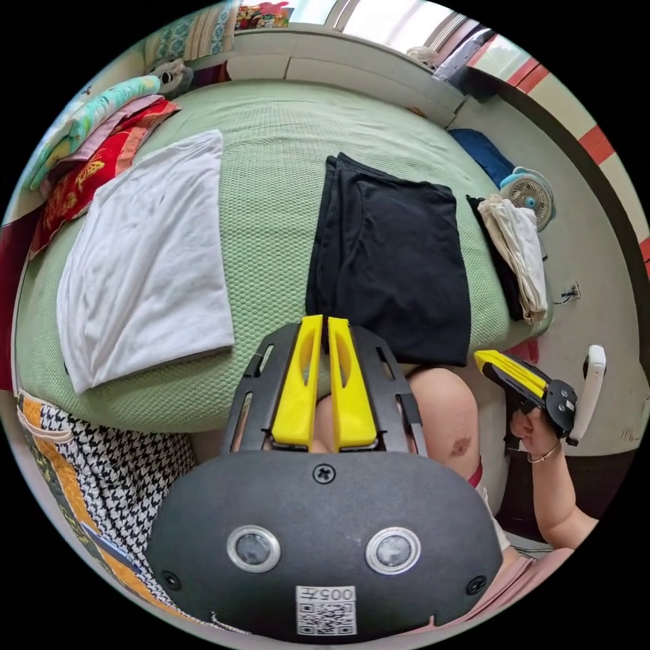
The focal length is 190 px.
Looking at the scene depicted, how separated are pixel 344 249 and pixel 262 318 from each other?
15.9 cm

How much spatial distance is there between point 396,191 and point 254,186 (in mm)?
293

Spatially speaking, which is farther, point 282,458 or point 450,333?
point 450,333

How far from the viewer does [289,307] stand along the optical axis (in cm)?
24.6

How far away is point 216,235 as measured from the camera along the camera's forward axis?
7.79 inches

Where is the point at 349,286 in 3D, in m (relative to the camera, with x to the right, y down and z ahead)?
(0.029, -0.059, 0.266)

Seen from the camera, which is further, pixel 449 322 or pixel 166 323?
pixel 449 322

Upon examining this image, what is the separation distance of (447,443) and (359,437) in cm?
24.2

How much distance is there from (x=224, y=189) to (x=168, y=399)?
33.1 cm

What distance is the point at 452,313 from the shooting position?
297 millimetres

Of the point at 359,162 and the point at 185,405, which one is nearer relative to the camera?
the point at 185,405

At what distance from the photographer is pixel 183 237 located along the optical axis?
183 mm

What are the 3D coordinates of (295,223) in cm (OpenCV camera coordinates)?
(-5.1, -15.9, 26.4)

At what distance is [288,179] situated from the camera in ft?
0.898

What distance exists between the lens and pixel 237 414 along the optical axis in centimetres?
6.7

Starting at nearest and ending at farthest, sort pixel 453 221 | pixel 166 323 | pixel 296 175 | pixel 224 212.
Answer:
pixel 166 323, pixel 224 212, pixel 296 175, pixel 453 221

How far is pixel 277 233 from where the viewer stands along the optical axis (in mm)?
253

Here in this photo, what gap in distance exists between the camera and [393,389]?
0.258ft

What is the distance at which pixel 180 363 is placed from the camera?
0.196 meters

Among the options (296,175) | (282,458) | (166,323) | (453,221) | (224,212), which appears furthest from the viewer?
(453,221)

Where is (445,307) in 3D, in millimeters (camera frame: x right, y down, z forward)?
(203, -36, 296)

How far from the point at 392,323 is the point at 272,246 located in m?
0.207

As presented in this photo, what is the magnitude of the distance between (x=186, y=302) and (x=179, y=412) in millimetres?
149
